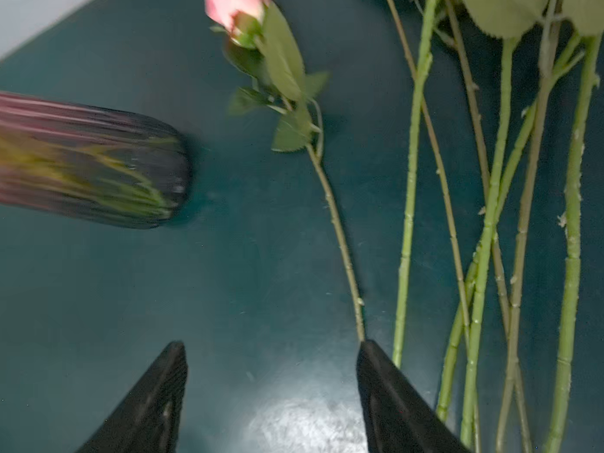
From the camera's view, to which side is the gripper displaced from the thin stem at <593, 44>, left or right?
left
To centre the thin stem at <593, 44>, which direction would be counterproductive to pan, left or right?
left
